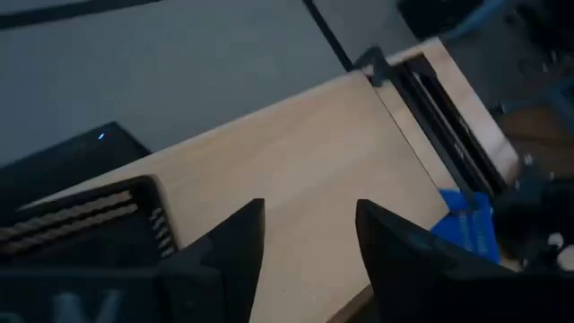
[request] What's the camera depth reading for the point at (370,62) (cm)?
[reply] 32.8
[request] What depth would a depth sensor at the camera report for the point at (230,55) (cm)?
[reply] 126.7
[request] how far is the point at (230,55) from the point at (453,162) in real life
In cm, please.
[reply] 103.1
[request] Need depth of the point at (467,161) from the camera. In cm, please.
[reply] 55.6
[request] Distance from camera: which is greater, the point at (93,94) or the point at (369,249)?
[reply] point at (93,94)
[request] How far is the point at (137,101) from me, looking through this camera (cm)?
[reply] 106.3
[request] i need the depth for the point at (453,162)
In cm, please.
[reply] 54.7
